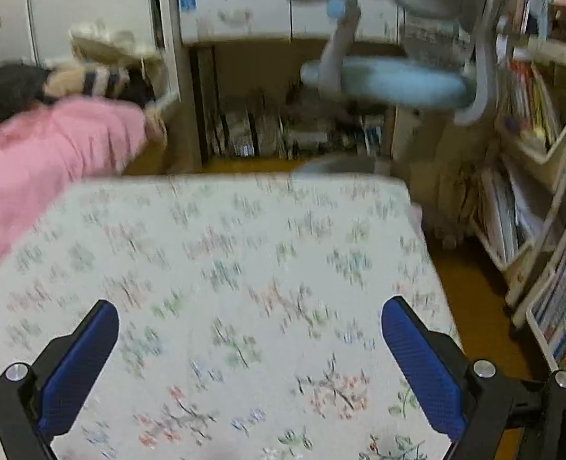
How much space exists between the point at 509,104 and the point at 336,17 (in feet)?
1.810

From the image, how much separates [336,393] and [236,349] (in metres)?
0.083

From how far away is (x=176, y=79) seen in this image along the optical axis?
1.048 m

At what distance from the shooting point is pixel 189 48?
1.149 meters

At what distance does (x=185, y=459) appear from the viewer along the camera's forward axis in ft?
0.536

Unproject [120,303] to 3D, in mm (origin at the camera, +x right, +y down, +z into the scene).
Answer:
(-149, 70, 271)

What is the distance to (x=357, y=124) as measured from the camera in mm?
1506

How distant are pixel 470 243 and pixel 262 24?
107.4 centimetres

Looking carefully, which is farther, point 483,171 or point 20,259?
point 483,171

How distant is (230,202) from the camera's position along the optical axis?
411mm

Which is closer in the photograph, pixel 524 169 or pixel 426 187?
pixel 524 169

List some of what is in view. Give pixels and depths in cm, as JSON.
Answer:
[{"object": "blue desk chair", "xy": [404, 79], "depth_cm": 57.2}, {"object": "floral tablecloth", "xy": [229, 260], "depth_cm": 32.4}]

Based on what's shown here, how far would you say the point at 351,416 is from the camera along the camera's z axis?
0.192 m

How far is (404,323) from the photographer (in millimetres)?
99

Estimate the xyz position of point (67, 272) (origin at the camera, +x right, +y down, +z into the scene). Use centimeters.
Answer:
(-23.0, 5.0, 29.4)

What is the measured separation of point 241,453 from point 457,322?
0.784m

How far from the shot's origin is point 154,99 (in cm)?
97.7

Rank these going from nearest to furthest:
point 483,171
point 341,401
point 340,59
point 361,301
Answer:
1. point 341,401
2. point 361,301
3. point 340,59
4. point 483,171
